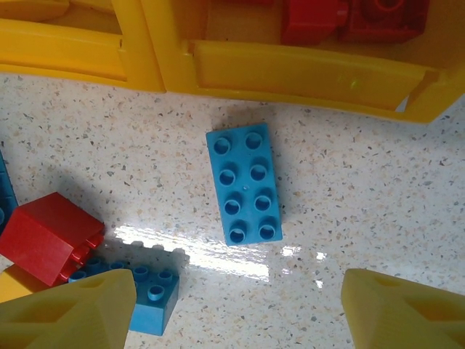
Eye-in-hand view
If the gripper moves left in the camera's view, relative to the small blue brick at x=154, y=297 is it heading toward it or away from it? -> Toward it.
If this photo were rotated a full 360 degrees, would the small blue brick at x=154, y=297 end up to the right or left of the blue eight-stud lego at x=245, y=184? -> Left.
